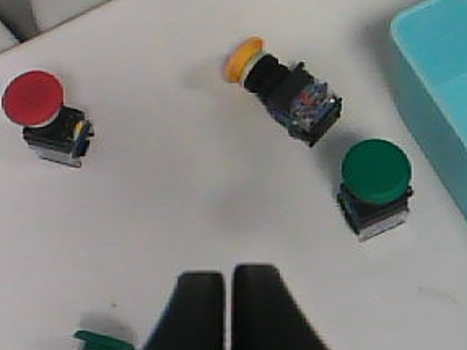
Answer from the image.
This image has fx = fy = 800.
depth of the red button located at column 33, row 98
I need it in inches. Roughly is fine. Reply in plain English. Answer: The camera is separated from the red button located at column 33, row 98 by 19 in.
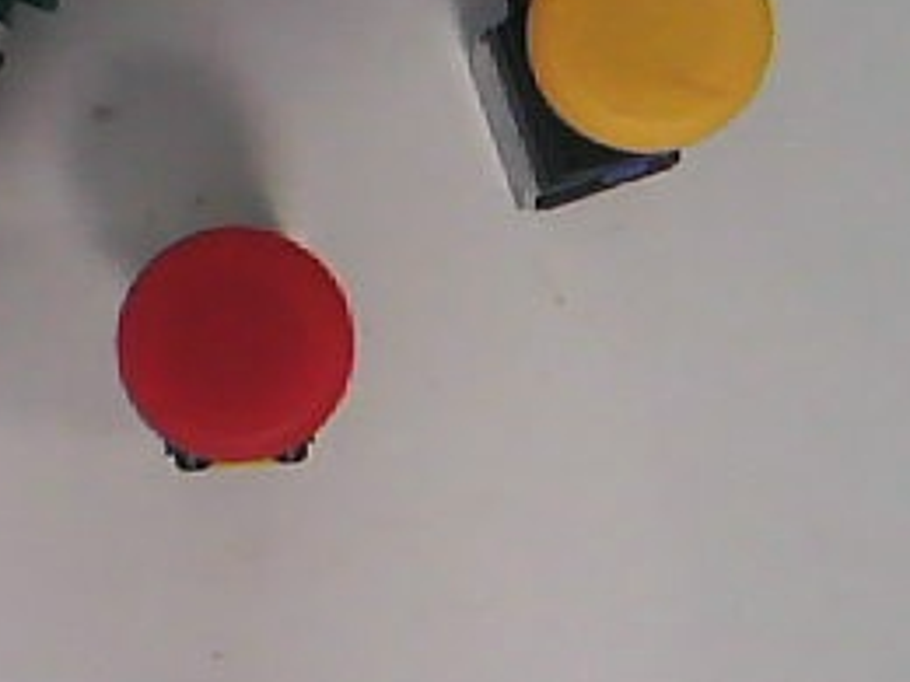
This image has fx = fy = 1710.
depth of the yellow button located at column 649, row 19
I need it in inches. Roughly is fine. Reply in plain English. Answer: The camera is separated from the yellow button located at column 649, row 19 by 11 in.
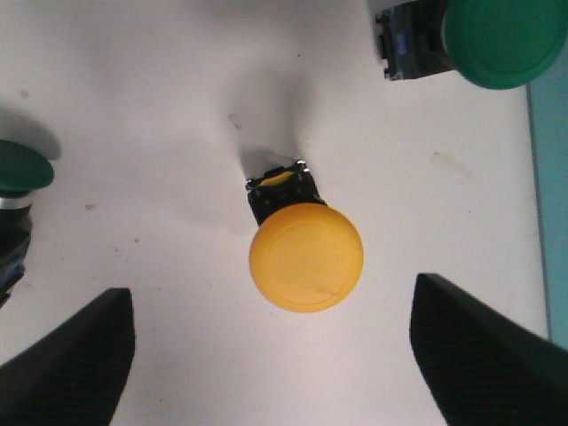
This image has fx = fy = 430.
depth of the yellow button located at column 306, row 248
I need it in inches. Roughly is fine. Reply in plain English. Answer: The camera is separated from the yellow button located at column 306, row 248 by 6 in.
